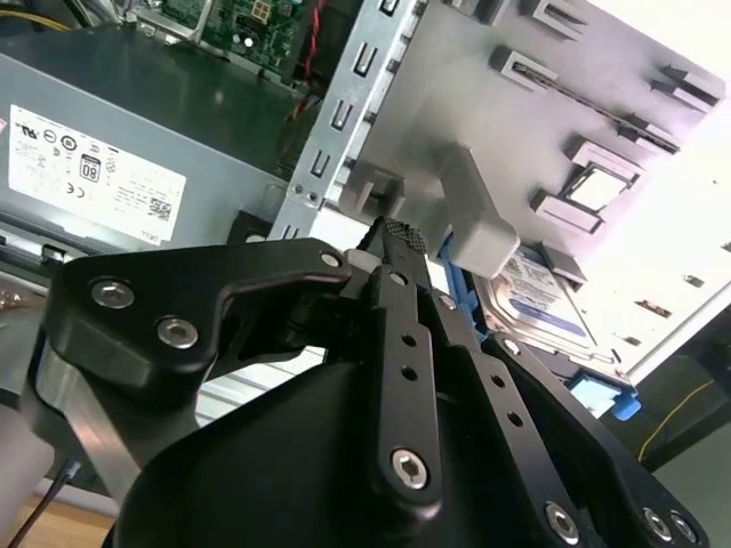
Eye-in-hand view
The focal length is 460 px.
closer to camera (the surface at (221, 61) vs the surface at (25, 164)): surface at (25, 164)
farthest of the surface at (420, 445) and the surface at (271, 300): surface at (271, 300)
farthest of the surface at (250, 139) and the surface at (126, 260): surface at (250, 139)
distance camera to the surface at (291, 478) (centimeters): 6
